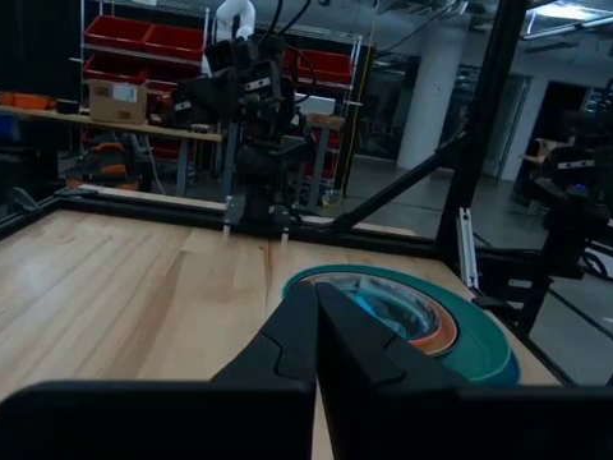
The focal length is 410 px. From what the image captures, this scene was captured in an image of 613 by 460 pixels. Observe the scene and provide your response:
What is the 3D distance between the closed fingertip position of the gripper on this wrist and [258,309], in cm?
41.4

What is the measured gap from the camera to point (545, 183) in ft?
2.681

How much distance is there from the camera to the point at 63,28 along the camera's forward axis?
3.353 m

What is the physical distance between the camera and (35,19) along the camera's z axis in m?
3.293

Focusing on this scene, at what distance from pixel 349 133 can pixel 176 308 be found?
369.8cm

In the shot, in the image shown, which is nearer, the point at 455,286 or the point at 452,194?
the point at 455,286

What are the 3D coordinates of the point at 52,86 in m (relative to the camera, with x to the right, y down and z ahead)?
(-2.152, -1.220, 3.370)

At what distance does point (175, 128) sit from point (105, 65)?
3.267ft

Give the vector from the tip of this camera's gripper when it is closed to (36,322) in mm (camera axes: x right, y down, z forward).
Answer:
(-280, 75, 294)

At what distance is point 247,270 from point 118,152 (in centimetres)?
265.1

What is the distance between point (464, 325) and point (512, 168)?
5675 millimetres

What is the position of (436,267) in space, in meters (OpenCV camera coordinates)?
(0.236, 0.069, 0.773)

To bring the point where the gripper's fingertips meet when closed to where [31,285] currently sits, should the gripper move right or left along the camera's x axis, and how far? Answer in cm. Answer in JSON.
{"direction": "left", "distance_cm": 33.0}

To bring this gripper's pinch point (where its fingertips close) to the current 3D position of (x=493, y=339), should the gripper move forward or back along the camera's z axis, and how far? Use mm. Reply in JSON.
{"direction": "forward", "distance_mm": 355}

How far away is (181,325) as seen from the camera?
44.7cm

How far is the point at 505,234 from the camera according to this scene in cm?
377.1

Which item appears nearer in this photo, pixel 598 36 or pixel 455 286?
pixel 455 286

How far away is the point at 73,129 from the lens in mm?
3218

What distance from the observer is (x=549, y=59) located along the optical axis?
17.249ft

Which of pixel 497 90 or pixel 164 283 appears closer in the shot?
pixel 164 283

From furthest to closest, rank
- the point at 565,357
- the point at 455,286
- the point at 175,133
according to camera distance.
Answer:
1. the point at 175,133
2. the point at 565,357
3. the point at 455,286

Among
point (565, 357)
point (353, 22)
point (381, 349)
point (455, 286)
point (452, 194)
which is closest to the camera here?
point (381, 349)

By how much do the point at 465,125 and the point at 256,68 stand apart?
0.403 meters

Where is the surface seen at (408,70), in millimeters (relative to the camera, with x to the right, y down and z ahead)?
(1264, -1993, 5275)

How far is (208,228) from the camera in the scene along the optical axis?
2.518 ft

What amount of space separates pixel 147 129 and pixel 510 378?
2.734 metres

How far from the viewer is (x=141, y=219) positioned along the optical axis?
0.755 metres
